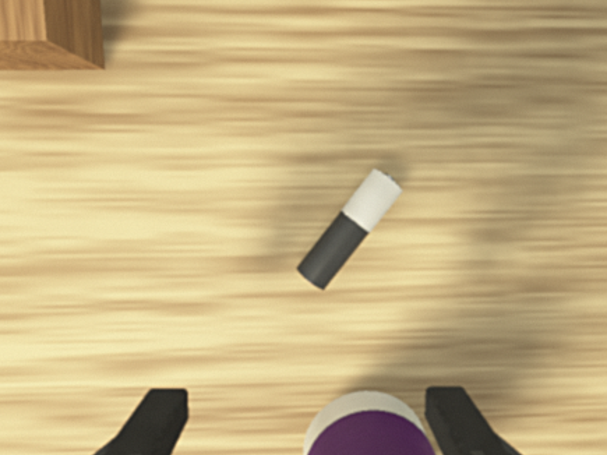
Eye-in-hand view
Query: What's nearer the camera in this picture, the battery located at (349,229) or the cube located at (34,13)?
Result: Closer: the cube
Query: Given the surface at (77,50) and the surface at (575,85), return the one farther from the camera.
Result: The surface at (575,85), I'd say.
Query: Is the surface at (272,364) less than 0.4 m away from where the picture was taken?
Result: yes
Query: How far is the cube located at (34,13) from the surface at (394,426)?
Result: Somewhere around 0.180 m.
Query: Checking: how far is the surface at (102,236) from my camera right now?
Result: The surface at (102,236) sits about 0.181 m away.
